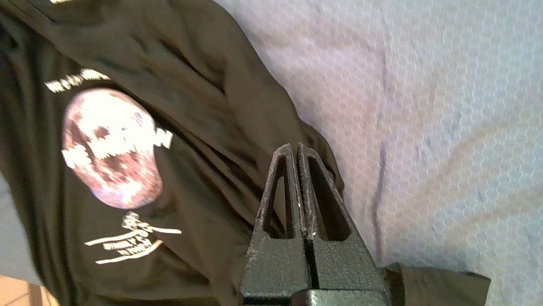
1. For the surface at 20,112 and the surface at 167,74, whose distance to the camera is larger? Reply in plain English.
In this photo, of the surface at 20,112 and the surface at 167,74, the more distant one is the surface at 20,112.
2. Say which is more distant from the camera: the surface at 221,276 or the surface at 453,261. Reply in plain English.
For the surface at 221,276 versus the surface at 453,261, the deeper object is the surface at 221,276.
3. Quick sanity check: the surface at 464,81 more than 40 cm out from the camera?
No
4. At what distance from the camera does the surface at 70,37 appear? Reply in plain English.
The surface at 70,37 sits 28 cm from the camera.
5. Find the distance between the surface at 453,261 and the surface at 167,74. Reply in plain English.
Measured in 3D, the distance from the surface at 453,261 to the surface at 167,74 is 30 cm.
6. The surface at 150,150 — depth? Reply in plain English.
The distance from the camera to the surface at 150,150 is 27 cm.
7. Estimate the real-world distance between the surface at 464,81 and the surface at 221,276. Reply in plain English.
The estimated distance from the surface at 221,276 to the surface at 464,81 is 27 cm.
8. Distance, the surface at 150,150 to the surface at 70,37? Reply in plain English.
The 3D distance between the surface at 150,150 and the surface at 70,37 comes to 14 cm.
